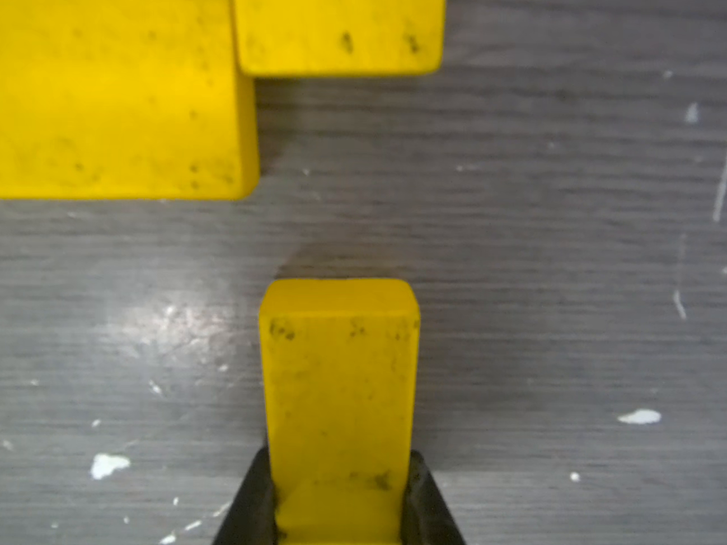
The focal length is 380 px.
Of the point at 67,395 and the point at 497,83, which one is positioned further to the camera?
the point at 67,395

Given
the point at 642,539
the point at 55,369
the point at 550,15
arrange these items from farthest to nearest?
the point at 642,539 → the point at 55,369 → the point at 550,15

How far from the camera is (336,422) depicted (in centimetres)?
7.3

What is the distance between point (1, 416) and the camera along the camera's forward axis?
0.286 ft

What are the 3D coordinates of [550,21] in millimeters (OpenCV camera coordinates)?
(31, -40, 62)

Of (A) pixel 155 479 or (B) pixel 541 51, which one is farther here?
(A) pixel 155 479

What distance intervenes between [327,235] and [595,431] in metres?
0.080

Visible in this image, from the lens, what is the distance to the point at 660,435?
0.318 feet

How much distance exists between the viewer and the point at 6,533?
3.98 inches

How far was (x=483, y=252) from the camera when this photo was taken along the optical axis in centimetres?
7.7

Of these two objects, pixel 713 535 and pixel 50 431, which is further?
pixel 713 535

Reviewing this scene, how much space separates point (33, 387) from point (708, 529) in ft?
0.588

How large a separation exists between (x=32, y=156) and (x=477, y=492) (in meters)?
0.114

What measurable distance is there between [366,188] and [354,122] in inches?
0.44

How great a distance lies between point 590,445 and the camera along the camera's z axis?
3.81 inches

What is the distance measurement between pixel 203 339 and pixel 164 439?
29 mm

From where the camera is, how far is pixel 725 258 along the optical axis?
8.0 centimetres

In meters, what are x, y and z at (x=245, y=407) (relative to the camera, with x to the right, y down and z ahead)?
(-0.028, 0.029, 0.089)

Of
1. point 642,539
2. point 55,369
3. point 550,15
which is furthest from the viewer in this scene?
point 642,539

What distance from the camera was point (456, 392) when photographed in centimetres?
9.0

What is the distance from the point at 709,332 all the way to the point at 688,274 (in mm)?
16

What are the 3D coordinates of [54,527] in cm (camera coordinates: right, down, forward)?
(-8.2, 6.3, 10.1)

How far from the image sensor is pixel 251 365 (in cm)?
8.5
